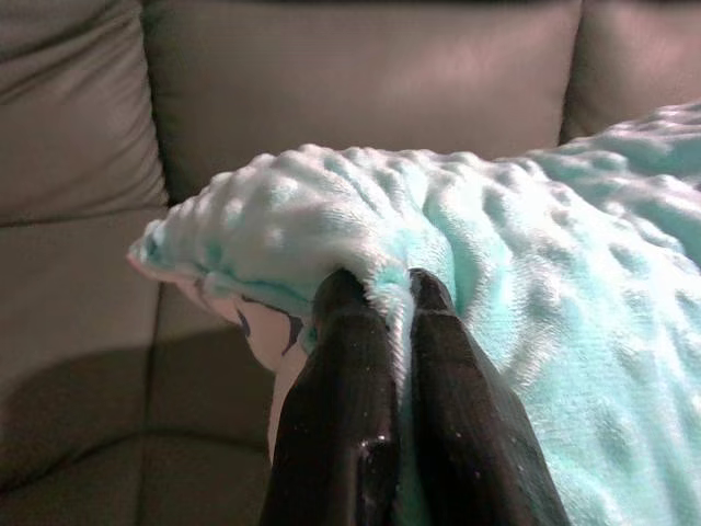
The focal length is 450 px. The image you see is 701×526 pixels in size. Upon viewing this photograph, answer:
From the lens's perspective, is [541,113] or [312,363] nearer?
[312,363]

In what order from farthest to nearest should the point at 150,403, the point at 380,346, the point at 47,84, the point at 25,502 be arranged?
1. the point at 47,84
2. the point at 150,403
3. the point at 25,502
4. the point at 380,346

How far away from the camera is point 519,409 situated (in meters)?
0.066

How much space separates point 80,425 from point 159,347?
93mm

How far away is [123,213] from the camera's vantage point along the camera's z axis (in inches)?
21.87

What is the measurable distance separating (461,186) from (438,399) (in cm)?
10.2

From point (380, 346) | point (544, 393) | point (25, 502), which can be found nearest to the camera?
point (380, 346)

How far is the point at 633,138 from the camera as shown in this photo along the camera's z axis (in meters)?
0.233

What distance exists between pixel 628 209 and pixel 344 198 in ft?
0.423

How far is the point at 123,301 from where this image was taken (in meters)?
0.472

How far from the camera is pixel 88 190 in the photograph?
0.526 metres

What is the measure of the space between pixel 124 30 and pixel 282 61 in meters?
0.179

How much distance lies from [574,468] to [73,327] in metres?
0.477

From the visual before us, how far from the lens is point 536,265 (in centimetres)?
12.7

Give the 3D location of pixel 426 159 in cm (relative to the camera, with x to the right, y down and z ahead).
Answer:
(2.7, -3.9, 16.6)

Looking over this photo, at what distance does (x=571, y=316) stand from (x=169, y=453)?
0.375m

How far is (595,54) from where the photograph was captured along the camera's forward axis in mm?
612

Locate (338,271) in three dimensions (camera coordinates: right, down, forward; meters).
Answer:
(-0.003, 0.001, 0.095)

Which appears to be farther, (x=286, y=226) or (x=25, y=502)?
(x=25, y=502)

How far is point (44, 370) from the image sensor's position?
0.406 meters

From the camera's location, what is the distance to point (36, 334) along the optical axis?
427 mm

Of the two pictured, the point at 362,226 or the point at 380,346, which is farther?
the point at 362,226

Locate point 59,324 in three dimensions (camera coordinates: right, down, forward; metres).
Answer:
(-0.291, 0.058, 0.438)
